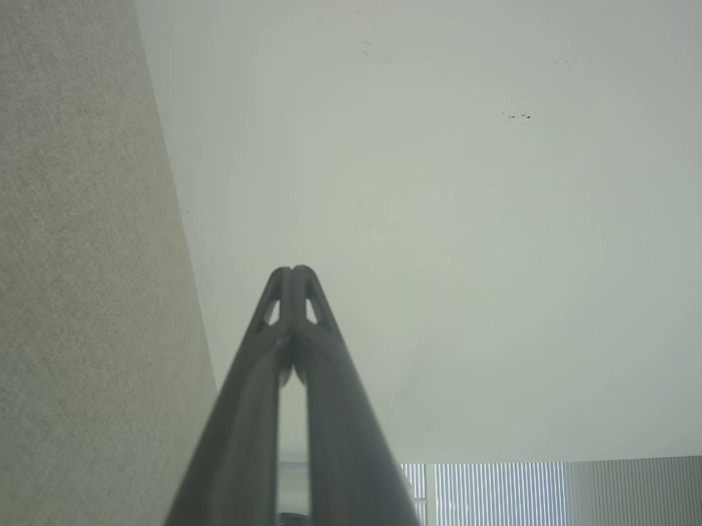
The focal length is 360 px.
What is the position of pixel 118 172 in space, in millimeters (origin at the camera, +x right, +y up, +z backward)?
(-163, 64, -229)

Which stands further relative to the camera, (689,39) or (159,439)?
(689,39)

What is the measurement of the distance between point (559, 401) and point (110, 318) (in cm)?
100.6

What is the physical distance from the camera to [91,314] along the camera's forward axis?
8.00 inches

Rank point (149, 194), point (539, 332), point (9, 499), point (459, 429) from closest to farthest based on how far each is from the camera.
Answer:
point (9, 499) < point (149, 194) < point (539, 332) < point (459, 429)

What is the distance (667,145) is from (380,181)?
19.48 inches

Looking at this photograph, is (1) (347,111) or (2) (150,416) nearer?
(2) (150,416)

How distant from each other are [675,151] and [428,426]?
765 mm

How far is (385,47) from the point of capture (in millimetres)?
515

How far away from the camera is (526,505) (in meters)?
1.081

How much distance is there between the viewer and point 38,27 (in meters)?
0.151

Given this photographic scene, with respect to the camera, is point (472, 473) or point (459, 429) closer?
point (459, 429)

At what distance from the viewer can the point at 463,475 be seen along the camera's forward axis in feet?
3.472

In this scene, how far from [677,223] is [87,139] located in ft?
3.020

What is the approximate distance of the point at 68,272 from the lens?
181 mm

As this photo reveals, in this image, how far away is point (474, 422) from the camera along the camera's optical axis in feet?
3.088

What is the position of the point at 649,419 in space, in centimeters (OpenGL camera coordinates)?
(74.5, -39.3, -96.1)

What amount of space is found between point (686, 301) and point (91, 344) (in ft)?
3.366

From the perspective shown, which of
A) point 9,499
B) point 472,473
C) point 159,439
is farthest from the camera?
point 472,473

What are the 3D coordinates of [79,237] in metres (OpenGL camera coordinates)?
(-0.160, 0.015, -0.190)

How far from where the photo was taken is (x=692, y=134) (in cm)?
63.5

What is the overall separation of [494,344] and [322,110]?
0.616 m

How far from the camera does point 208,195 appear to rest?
0.622 meters
